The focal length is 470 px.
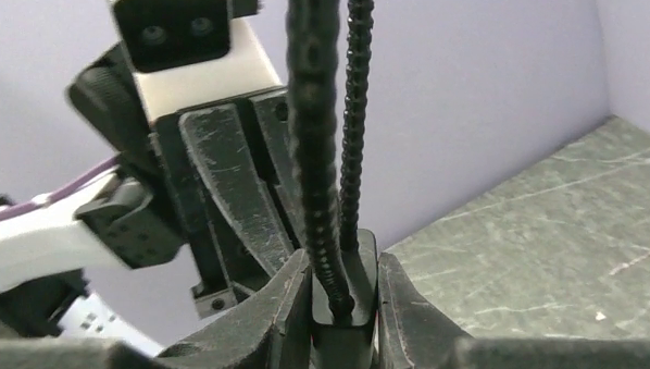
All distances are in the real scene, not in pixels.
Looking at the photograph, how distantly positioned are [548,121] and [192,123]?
780mm

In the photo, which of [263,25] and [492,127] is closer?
[263,25]

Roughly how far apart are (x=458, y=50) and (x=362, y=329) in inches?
27.23

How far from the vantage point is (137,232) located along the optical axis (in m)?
0.31

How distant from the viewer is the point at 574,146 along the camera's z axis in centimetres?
80.0

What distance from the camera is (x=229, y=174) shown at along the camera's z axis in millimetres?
189

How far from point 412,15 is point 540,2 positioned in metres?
0.21

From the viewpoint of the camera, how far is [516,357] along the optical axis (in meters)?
0.03

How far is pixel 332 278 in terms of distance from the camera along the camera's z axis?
106mm

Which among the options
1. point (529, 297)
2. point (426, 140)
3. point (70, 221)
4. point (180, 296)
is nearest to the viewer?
point (70, 221)

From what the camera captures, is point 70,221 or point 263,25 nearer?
point 70,221

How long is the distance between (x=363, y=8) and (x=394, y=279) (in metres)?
0.06

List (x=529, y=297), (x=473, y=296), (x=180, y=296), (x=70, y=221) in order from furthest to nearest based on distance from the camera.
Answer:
(x=180, y=296)
(x=473, y=296)
(x=529, y=297)
(x=70, y=221)

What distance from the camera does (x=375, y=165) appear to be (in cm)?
80.5

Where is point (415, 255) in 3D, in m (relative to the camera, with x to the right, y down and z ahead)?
(0.157, 0.122, 0.800)

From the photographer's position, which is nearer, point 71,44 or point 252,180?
point 252,180

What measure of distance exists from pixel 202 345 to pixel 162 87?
0.479 feet

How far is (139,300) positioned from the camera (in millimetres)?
861

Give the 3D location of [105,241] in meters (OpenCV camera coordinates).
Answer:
(-0.147, 0.038, 0.330)

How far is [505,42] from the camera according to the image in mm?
740

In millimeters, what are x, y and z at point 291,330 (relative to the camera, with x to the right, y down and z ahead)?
(-7, 31, 101)

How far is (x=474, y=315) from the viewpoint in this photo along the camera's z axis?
0.64m

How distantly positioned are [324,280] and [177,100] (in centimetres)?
12.1
